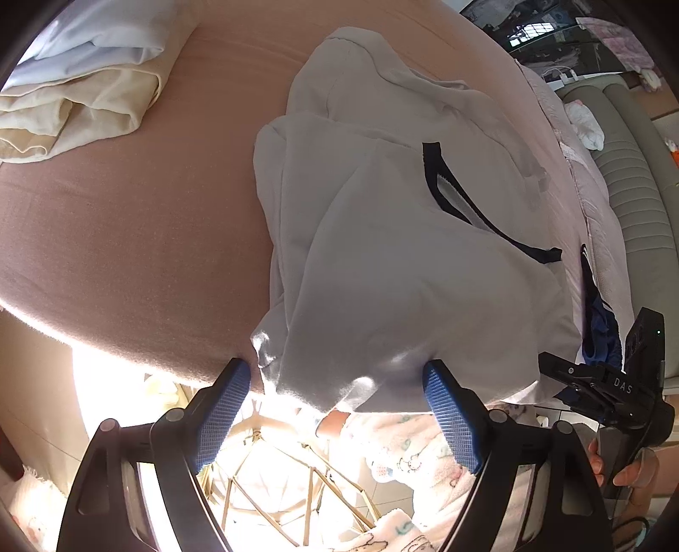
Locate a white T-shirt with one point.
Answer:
[403,254]

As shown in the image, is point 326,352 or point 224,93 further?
point 224,93

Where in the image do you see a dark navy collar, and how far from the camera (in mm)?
(458, 203), 172 mm

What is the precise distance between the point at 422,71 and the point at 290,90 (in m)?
0.222

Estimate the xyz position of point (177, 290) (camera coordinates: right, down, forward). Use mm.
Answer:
(-79, 0, 113)

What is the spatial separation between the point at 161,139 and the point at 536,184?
1.313 ft

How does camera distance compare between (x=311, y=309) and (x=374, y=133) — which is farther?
(x=374, y=133)

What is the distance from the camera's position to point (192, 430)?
2.39 inches

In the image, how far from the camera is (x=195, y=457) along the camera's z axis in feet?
0.175

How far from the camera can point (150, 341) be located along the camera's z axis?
10.5cm

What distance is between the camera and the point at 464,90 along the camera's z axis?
19.3cm

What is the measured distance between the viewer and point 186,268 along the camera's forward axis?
0.116 metres

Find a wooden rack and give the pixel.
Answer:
(276,488)

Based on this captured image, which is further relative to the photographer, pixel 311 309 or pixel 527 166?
pixel 527 166

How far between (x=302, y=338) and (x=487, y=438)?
80mm

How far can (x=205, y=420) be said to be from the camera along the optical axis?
66 millimetres

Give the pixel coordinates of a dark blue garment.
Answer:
(598, 330)

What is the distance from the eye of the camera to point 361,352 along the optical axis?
4.40 inches

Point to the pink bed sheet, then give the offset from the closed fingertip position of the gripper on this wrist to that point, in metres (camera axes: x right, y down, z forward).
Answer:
(149, 234), offset (-0.098, -0.064, -0.021)

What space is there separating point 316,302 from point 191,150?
0.120 m

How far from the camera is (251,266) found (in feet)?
0.425

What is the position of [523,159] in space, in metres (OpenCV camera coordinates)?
(0.240, -0.167, 0.241)
